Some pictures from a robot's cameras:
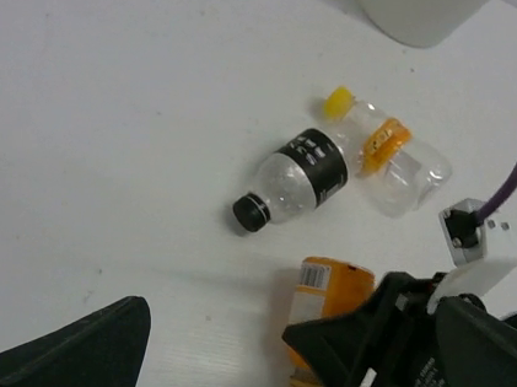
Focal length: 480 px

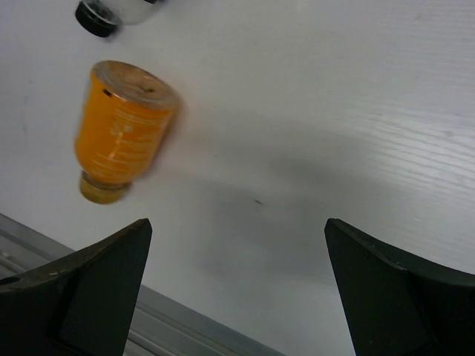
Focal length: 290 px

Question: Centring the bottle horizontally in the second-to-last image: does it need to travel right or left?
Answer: left

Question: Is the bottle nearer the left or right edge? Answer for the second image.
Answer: left

